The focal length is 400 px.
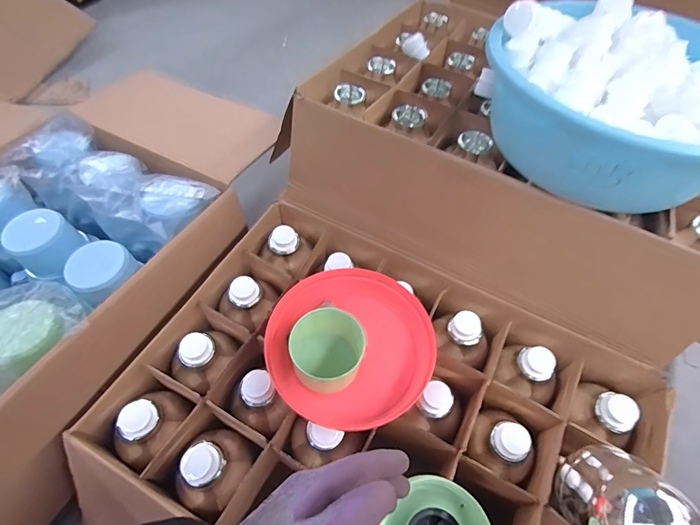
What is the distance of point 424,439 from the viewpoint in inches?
20.89

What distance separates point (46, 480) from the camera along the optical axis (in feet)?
1.807

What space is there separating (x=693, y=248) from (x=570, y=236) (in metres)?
0.147

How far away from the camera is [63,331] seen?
536 mm

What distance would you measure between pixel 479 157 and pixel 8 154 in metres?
0.809

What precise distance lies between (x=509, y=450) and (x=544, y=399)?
122 millimetres

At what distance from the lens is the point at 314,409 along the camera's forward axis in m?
0.548

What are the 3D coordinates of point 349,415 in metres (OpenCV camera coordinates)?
(-0.001, 0.211, 0.551)

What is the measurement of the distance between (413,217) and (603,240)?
0.930 feet

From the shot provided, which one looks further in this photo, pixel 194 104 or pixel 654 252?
pixel 194 104

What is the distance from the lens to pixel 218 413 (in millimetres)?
554

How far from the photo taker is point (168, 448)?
52.6 cm

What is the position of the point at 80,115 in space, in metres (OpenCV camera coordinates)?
(-0.511, -0.279, 0.770)

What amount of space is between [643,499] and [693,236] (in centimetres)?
33.9

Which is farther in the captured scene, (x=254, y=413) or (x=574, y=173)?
(x=254, y=413)

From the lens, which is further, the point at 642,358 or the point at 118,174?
the point at 118,174

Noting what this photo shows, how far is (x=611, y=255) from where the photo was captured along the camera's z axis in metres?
0.585

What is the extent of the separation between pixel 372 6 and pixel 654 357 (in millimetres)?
1765

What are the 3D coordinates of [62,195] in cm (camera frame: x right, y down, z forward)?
(-53.0, -12.4, 74.7)

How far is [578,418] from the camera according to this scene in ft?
1.901

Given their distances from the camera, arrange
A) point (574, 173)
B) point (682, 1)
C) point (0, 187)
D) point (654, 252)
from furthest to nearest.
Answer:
point (682, 1), point (0, 187), point (654, 252), point (574, 173)

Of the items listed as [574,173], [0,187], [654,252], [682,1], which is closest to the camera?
[574,173]

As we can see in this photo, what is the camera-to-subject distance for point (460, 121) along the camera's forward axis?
64.3 cm
